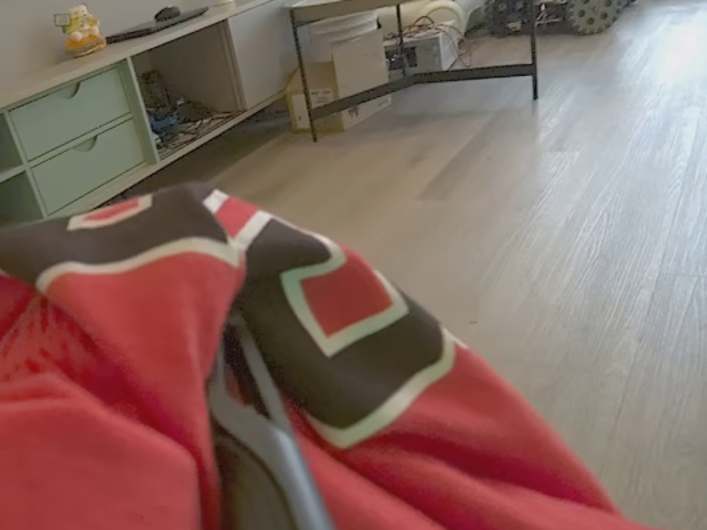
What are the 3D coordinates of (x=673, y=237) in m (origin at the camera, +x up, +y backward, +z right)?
(0.054, -1.357, 0.552)

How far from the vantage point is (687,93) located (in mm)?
2031

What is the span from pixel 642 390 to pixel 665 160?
825mm

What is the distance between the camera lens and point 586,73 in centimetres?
240.0

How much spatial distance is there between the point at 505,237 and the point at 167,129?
3.799ft

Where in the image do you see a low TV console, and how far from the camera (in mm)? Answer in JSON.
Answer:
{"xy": [20, 136], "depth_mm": 1501}

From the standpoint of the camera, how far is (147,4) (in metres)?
2.219

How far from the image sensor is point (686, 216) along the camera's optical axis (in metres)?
1.422

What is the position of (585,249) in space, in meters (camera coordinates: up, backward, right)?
(0.032, -1.372, 0.413)

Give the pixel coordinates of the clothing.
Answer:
[75, 482]

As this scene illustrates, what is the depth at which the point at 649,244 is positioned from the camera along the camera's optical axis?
135.3cm

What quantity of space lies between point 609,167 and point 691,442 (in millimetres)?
909

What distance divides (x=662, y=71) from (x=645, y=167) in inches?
30.91

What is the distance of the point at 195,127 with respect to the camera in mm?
2114

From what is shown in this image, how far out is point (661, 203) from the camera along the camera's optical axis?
1492 mm

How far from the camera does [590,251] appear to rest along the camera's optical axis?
4.492ft
